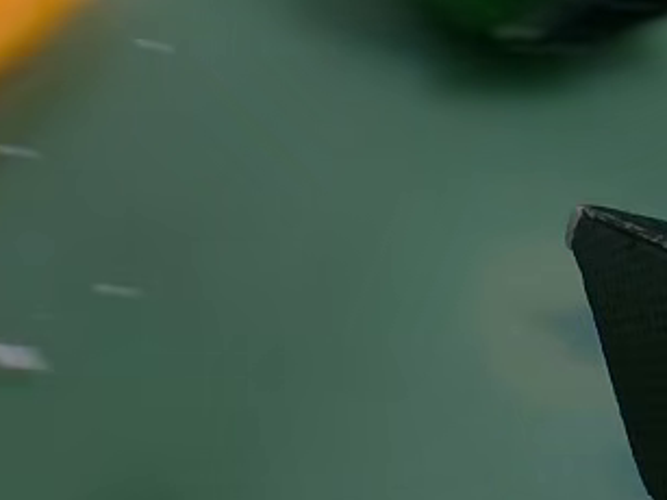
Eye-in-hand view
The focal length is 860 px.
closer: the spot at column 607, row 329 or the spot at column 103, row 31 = spot at column 607, row 329
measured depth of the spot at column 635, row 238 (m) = 0.095
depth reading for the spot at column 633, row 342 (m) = 0.097
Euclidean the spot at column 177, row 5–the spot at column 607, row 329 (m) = 0.182
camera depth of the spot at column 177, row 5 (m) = 0.246
